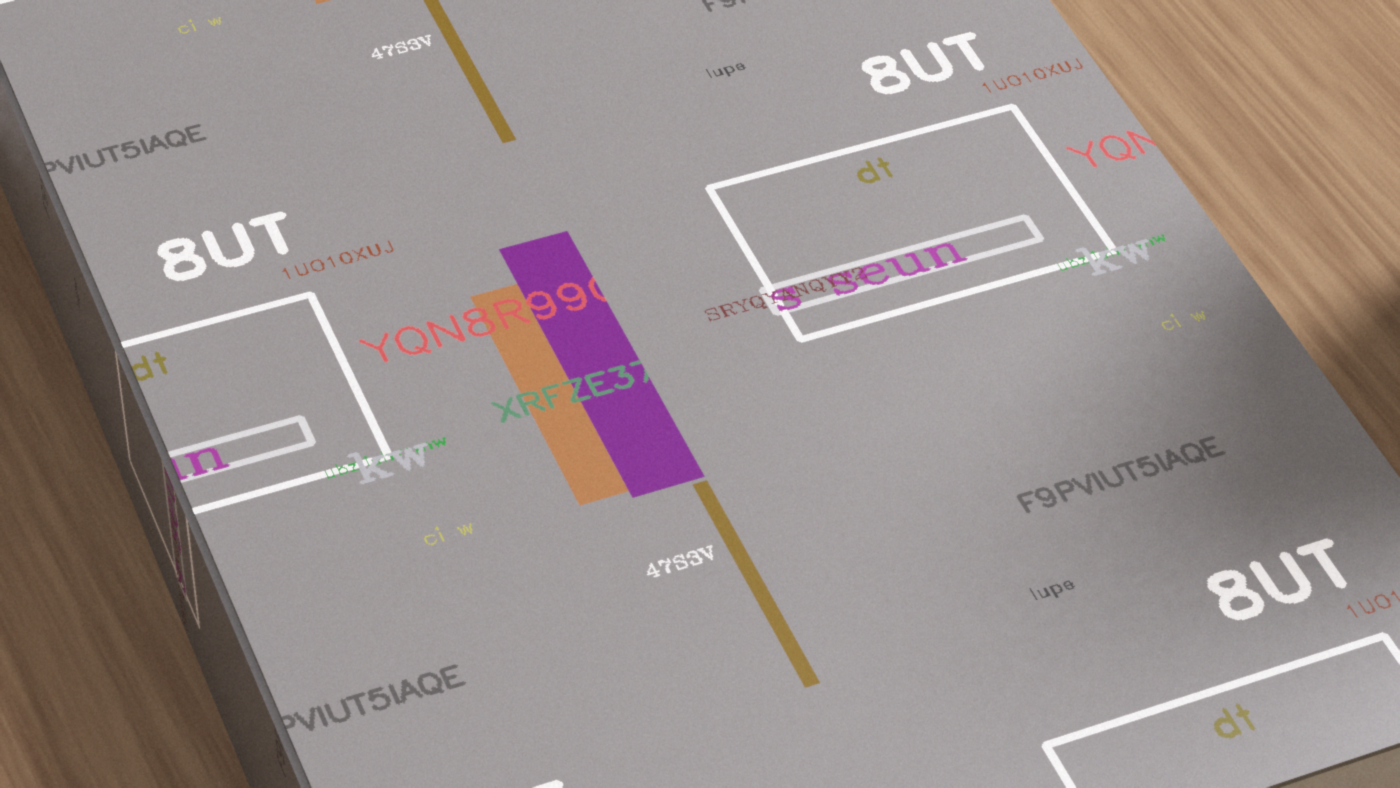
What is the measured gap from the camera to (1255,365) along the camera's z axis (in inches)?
19.30

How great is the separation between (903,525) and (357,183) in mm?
97

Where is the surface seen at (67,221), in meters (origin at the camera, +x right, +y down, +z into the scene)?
(-0.088, -0.024, 0.505)

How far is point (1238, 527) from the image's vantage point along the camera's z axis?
18.50 inches

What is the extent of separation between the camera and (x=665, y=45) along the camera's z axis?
532 mm

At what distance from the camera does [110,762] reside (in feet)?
1.578

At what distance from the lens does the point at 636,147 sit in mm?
517

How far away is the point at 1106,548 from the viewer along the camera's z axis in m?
0.467

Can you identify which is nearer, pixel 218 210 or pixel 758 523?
pixel 758 523

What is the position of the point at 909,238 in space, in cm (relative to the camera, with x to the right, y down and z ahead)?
(2.9, -2.2, 50.5)

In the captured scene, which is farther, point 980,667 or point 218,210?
point 218,210

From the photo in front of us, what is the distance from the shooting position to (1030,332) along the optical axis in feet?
1.619

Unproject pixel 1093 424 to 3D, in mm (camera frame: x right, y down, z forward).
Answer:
(52, 4, 482)

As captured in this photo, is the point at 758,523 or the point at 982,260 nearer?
the point at 758,523

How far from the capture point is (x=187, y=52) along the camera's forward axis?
0.528m

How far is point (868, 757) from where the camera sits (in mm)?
443

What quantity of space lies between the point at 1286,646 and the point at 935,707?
4.6cm

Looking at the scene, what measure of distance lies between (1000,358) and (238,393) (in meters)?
0.102

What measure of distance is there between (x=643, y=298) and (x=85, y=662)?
0.297 feet

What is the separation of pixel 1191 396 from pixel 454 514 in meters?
0.100
